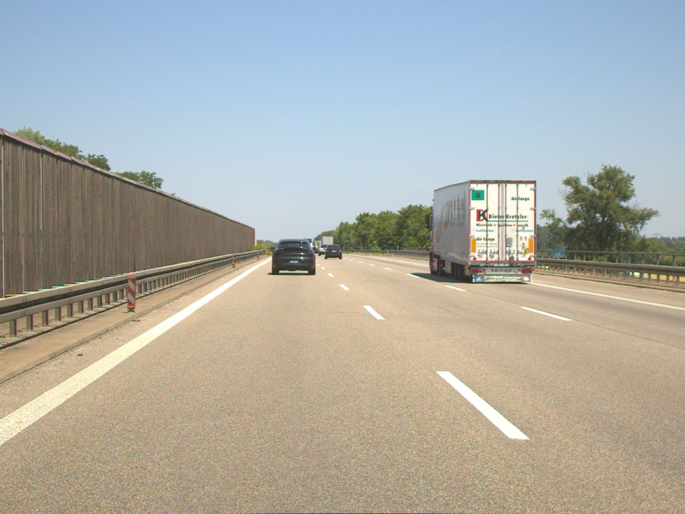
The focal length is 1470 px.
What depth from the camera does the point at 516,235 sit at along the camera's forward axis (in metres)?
55.2

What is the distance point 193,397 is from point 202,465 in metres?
4.30

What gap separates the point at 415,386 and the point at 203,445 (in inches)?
191

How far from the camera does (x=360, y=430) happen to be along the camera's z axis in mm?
11858

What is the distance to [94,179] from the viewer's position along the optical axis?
116 feet

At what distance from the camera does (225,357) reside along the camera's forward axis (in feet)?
62.5

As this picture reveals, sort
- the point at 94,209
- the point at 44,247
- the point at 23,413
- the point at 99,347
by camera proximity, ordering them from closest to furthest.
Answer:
the point at 23,413 < the point at 99,347 < the point at 44,247 < the point at 94,209

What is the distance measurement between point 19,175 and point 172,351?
25.8 ft

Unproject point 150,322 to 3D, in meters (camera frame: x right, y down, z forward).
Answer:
(-3.49, 1.19, 26.74)

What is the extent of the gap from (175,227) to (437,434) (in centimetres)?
4660

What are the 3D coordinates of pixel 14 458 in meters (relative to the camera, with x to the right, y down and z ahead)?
(-2.26, 1.38, 10.13)

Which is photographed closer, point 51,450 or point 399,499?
point 399,499

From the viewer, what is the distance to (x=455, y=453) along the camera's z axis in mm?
10659

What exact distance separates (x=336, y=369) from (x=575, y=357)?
12.5 feet

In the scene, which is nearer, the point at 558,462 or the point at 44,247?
the point at 558,462

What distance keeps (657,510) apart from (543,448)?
2.43 m

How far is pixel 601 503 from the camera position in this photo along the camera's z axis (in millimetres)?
8660

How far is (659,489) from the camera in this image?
914 cm

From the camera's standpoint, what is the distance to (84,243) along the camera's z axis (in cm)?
3389

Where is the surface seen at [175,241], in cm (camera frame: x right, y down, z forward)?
(-656, -59, 5751)

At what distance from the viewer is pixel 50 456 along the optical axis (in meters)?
10.2

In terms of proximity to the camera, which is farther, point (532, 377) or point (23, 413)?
point (532, 377)

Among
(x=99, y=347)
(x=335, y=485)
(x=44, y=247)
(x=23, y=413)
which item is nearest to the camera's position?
(x=335, y=485)
